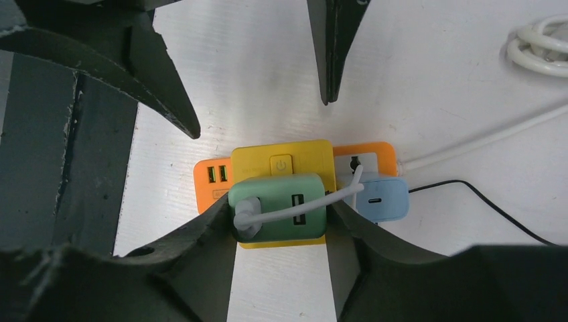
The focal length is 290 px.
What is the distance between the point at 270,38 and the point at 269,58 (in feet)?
0.055

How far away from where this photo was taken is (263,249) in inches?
10.17

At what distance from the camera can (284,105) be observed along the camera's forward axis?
0.820 ft

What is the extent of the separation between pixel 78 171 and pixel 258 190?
231 mm

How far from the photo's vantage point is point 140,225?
10.44 inches

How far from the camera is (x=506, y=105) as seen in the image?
0.237 metres

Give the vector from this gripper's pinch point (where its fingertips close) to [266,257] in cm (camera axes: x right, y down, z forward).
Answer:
(-1.5, 6.6, 10.9)

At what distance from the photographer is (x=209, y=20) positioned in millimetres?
251

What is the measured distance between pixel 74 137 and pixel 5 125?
6.8 cm

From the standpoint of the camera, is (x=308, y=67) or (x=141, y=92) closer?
(x=141, y=92)

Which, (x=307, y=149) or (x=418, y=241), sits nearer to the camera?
(x=307, y=149)

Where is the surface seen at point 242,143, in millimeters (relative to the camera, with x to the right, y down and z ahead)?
(-37, -17, 255)

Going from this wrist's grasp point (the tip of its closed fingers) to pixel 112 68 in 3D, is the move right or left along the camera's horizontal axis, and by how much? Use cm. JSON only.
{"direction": "left", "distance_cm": 7.7}

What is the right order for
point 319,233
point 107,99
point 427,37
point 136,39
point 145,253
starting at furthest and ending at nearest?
point 107,99
point 427,37
point 136,39
point 319,233
point 145,253

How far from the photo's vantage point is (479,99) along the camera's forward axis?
0.782 feet

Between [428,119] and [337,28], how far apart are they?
0.144m

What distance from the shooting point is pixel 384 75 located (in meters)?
0.243

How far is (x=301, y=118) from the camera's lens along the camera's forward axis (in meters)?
0.250

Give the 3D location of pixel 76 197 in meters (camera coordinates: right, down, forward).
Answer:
(-0.196, 0.032, 0.269)

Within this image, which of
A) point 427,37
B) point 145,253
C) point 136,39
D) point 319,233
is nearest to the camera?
point 145,253

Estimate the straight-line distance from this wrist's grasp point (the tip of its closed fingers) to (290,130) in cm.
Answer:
11.1

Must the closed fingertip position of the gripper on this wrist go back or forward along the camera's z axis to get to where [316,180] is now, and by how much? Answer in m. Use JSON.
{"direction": "back", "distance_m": 0.026}

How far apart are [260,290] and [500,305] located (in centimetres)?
25.3

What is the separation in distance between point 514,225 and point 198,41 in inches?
12.33

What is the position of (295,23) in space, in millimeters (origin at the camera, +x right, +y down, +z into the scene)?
(9, -119, 247)

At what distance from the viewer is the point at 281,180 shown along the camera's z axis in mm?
125
